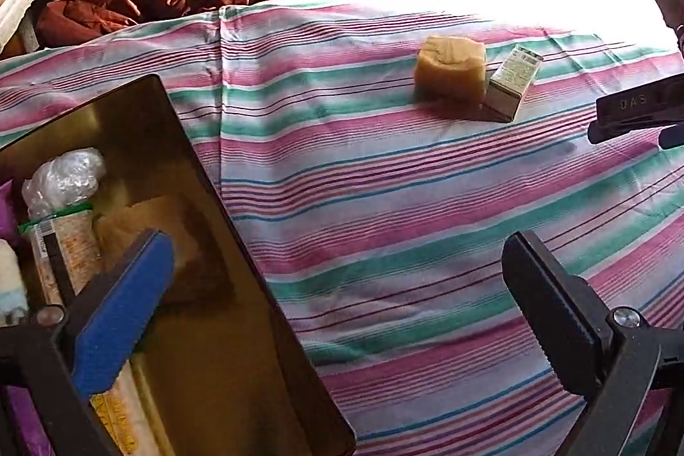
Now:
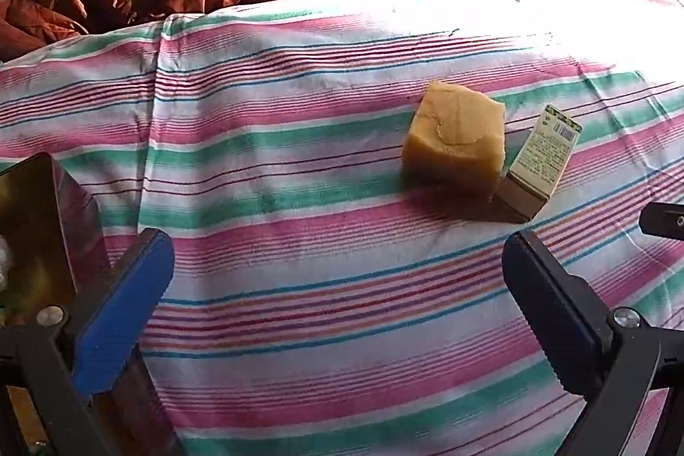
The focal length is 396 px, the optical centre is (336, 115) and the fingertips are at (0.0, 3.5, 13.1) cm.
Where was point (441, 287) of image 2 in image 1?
[453, 158]
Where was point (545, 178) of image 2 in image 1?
[516, 84]
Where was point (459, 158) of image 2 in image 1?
[454, 71]
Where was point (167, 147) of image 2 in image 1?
[236, 87]
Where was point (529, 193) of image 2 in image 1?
[504, 93]
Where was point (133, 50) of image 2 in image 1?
[196, 28]
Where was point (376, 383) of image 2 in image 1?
[414, 218]
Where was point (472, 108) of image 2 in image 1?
[460, 44]
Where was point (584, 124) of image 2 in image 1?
[549, 63]
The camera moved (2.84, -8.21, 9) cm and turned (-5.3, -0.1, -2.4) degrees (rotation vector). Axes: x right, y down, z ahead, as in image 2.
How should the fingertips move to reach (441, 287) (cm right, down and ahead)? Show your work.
In image 1: (453, 158)
Lens distortion: too large to triangulate
Depth by eye ≈ 19.0 cm
Right of the camera ≈ 5.6 cm
Down from the camera ≈ 9.1 cm
From the fingertips = (right, down, depth) - fingertips = (5.6, 9.1, 19.0) - (0.0, 3.5, 13.1) = (5.6, 5.6, 5.9) cm
Would the fingertips close on that exact spot? no
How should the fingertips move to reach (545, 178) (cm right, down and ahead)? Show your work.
In image 1: (516, 84)
Lens distortion: too large to triangulate
Depth by eye ≈ 20.0 cm
Right of the camera ≈ 11.8 cm
Down from the camera ≈ 3.6 cm
From the fingertips = (right, down, depth) - fingertips = (11.8, 3.6, 20.0) - (0.0, 3.5, 13.1) = (11.8, 0.1, 6.9) cm
Would the fingertips close on that exact spot? no
